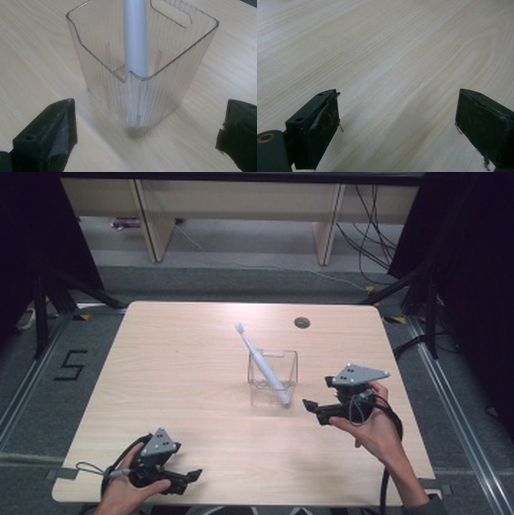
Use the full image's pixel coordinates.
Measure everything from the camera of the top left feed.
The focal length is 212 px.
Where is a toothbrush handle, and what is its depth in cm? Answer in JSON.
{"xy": [136, 27], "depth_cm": 20.3}
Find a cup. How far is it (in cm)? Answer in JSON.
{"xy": [104, 71], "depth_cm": 18.9}
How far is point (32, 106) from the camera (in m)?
0.257
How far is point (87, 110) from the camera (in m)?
0.256
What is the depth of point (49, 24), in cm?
35.5
